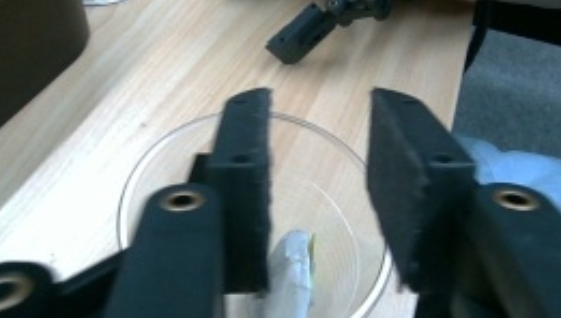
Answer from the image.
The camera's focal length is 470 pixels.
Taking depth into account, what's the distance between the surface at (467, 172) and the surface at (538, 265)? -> 22 mm
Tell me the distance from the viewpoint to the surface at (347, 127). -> 270 mm
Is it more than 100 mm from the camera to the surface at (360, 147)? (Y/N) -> Y
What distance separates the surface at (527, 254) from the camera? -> 63 mm
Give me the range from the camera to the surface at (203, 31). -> 306 mm
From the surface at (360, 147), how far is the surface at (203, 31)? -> 131 mm
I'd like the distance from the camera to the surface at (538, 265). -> 61 mm
